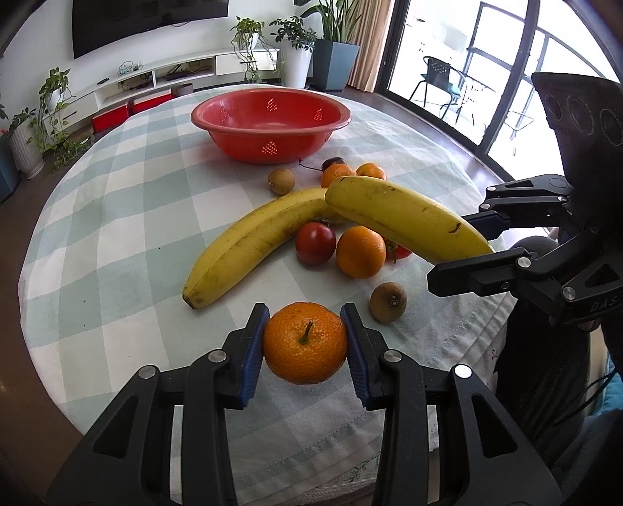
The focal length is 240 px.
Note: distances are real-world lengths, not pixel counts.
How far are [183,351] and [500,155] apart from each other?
7.949ft

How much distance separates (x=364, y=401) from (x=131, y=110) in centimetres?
224.7

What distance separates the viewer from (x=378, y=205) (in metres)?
0.12

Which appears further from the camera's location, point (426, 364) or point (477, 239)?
point (426, 364)

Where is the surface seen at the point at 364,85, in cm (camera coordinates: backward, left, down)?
(-209.0, -65.7, -177.6)

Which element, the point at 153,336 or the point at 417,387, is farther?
the point at 153,336

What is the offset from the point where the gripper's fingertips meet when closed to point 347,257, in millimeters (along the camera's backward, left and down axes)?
(-39, -32, -29)

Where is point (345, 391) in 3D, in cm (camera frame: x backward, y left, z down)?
(-12.8, -2.6, 8.7)

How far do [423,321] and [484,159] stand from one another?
221.7 cm

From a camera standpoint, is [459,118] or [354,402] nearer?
[354,402]

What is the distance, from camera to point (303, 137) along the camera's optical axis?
0.711ft

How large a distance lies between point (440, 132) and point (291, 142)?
2.28 meters

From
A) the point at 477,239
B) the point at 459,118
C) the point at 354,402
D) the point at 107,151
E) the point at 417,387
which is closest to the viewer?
the point at 417,387

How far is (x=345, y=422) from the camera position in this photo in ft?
0.38

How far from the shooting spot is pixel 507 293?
17.9cm

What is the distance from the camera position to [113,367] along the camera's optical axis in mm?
113

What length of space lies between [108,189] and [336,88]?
237.3 cm

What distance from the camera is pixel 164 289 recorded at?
0.16 meters

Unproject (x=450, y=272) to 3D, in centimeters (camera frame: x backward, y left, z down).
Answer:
(-9.5, -6.7, 1.0)

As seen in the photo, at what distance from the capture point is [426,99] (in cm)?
205.0

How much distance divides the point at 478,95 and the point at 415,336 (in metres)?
2.95

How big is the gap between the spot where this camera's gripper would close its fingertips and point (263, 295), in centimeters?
4.6

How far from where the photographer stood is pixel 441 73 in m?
1.65

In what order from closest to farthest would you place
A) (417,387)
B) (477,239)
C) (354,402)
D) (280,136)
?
1. (417,387)
2. (477,239)
3. (354,402)
4. (280,136)

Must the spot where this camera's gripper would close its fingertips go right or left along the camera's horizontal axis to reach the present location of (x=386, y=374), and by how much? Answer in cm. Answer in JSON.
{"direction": "right", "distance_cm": 2.9}

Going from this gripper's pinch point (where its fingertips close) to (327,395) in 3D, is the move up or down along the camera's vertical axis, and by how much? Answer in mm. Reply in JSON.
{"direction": "down", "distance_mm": 53}

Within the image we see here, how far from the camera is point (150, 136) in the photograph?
0.974ft
